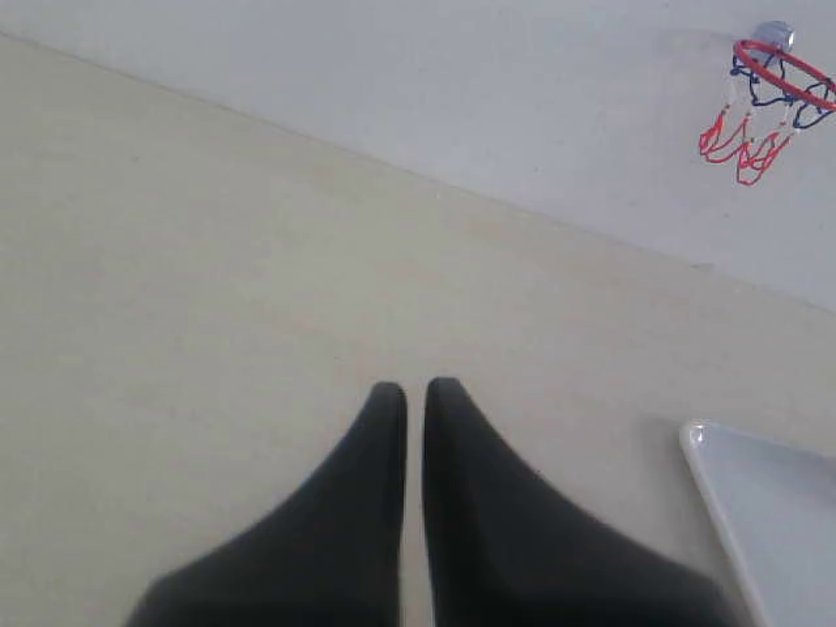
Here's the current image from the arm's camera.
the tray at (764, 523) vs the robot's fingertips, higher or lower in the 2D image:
lower
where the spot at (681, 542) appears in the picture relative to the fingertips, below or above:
below
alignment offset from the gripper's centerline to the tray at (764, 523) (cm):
right: 21.8, down: 21.2
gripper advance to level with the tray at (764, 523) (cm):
22.9
